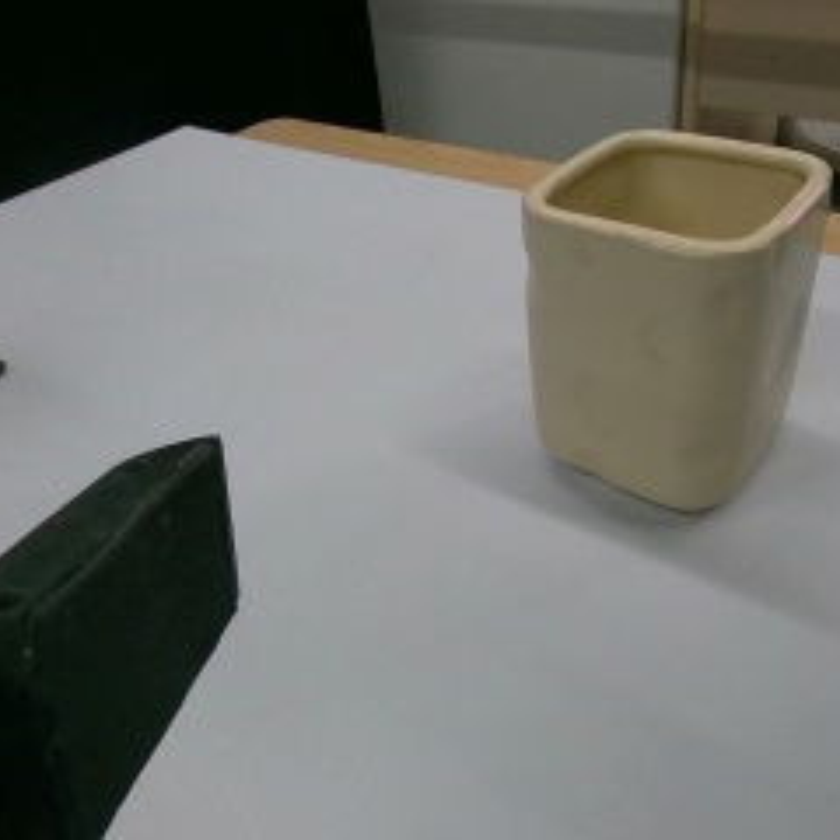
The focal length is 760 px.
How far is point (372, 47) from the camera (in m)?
1.583
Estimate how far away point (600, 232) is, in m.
0.215
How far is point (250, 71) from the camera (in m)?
1.385
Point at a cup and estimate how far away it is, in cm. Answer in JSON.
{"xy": [670, 267], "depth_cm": 20.7}
